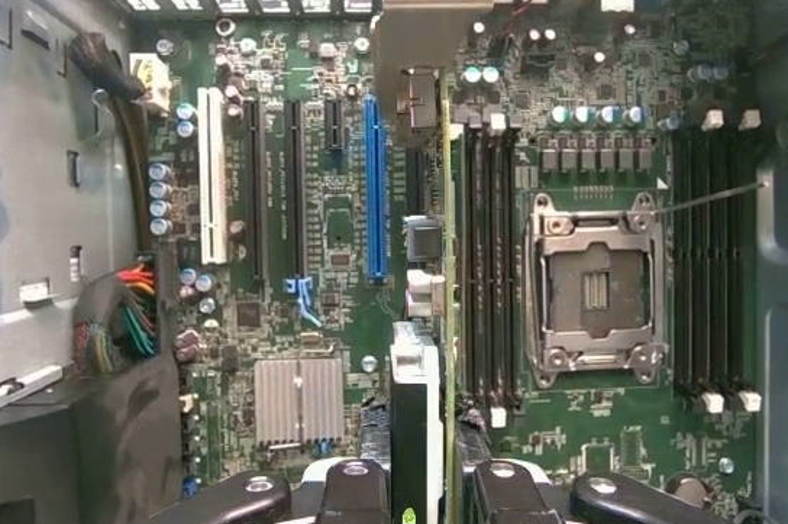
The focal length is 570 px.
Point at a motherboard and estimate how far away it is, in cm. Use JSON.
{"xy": [606, 353], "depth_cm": 30.2}
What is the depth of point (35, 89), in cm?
20.4
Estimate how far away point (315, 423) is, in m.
0.293
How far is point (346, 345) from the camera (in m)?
0.297
